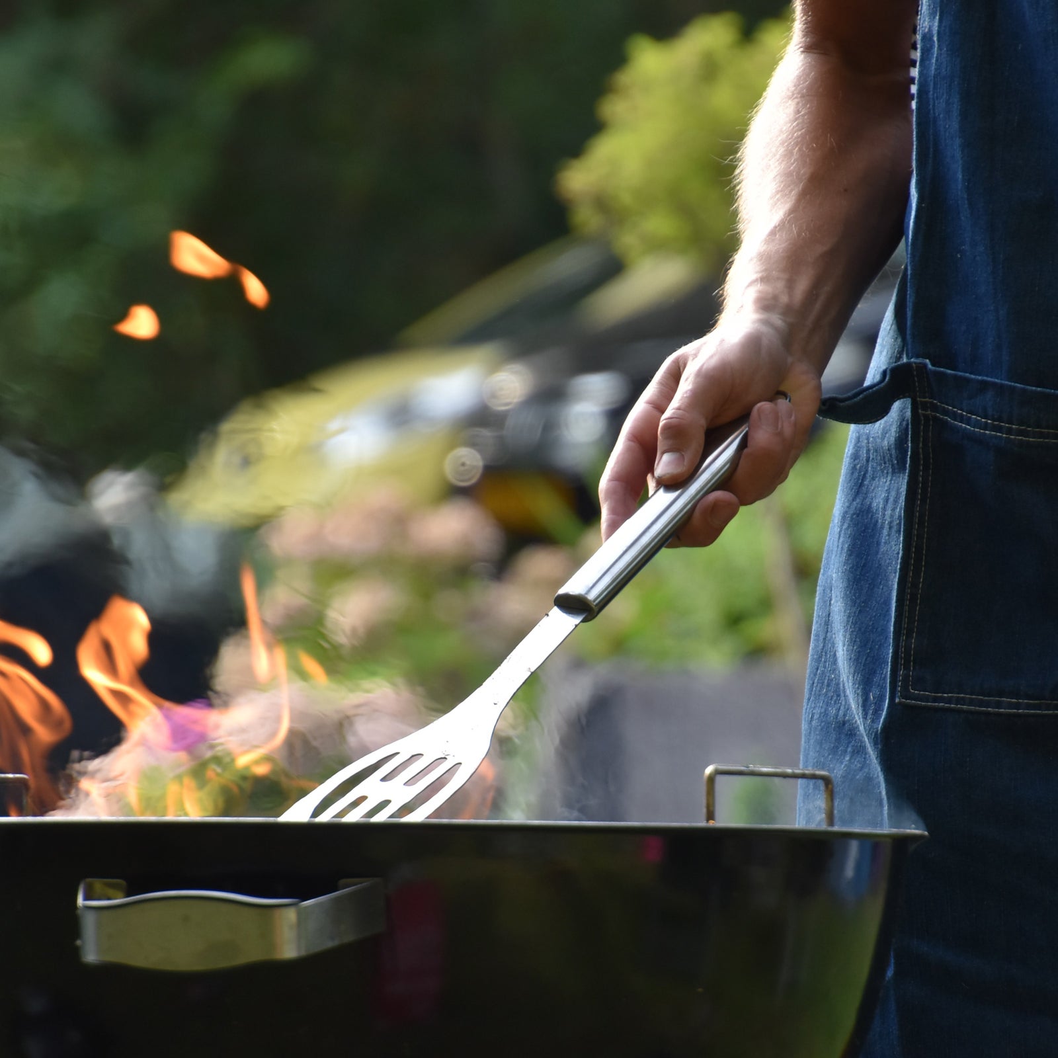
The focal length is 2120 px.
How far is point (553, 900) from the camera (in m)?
0.997
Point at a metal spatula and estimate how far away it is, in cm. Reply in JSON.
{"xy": [479, 712], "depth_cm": 112.8}
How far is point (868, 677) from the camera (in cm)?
125.5
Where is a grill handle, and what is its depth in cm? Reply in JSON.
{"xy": [219, 925], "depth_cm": 97.4}
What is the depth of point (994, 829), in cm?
119.9
